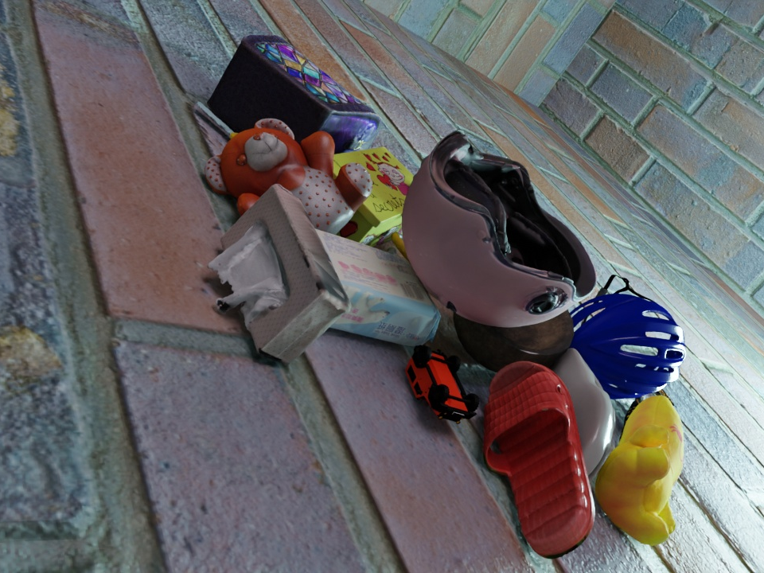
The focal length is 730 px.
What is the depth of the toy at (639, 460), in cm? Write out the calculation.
Edges: (659, 393), (642, 544)
Actual size: about 18.2 cm
Size in pixels = sqrt((659 - 642)^2 + (544 - 393)^2) = 152 px
Depth = focal length * actual size / size in pixels = 730 * 18.2 / 152 = 87.4 cm
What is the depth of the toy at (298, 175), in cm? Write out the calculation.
Edges: (208, 159), (371, 194)
Actual size: about 20.0 cm
Size in pixels = sqrt((371 - 208)^2 + (194 - 159)^2) = 167 px
Depth = focal length * actual size / size in pixels = 730 * 20.0 / 167 = 87.4 cm
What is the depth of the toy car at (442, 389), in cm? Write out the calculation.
Edges: (419, 345), (457, 423)
Actual size: about 9.2 cm
Size in pixels = sqrt((457 - 419)^2 + (423 - 345)^2) = 87 px
Depth = focal length * actual size / size in pixels = 730 * 9.2 / 87 = 77.2 cm
